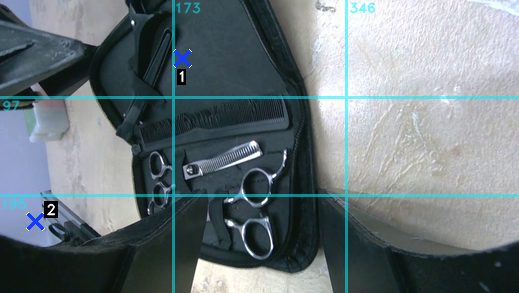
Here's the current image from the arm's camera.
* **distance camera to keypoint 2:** 63.1 centimeters.
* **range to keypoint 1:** 20.0 centimeters.
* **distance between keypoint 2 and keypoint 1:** 68.5 centimeters.
